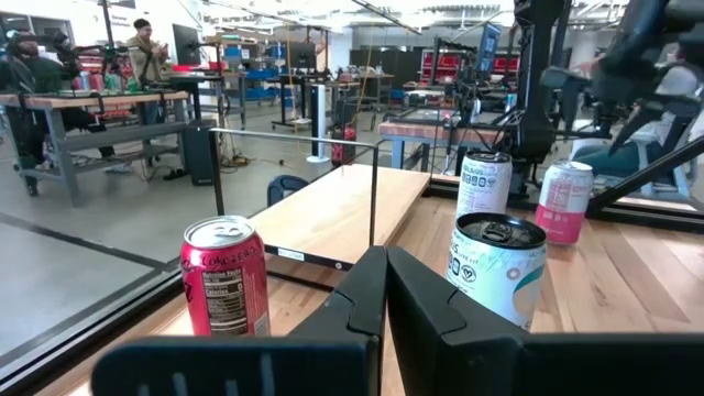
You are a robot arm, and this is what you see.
From the camera's angle, does the white-and-pink can @ <565, 193> head right if it's pushed away from the red can @ <223, 262>?

yes

Looking through the camera, which side of the white-and-pink can @ <565, 193> does the red can @ <223, 262> not sit on, right or left?

right

Swinging the camera left or right: which one points it more away from the pale can @ <497, 248>?

left

If a horizontal line sweeps down the photo from its top edge, which would it touch first, the red can @ <223, 262> or the white-and-pink can @ <565, 193>?

the white-and-pink can

